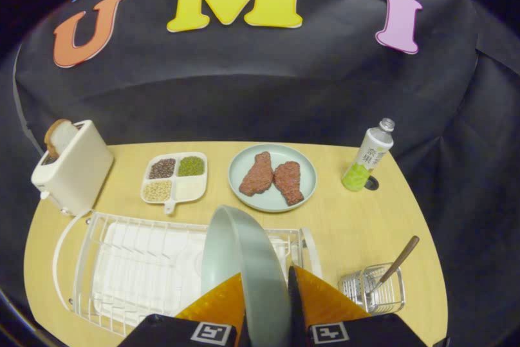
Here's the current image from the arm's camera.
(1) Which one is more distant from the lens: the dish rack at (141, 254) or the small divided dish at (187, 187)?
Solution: The small divided dish
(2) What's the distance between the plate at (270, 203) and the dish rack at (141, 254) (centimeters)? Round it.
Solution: 30 cm
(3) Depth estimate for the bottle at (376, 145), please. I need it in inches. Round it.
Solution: 14 in
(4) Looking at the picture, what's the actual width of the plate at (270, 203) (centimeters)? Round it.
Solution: 21 cm
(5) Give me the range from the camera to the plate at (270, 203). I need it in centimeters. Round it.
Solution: 44 cm
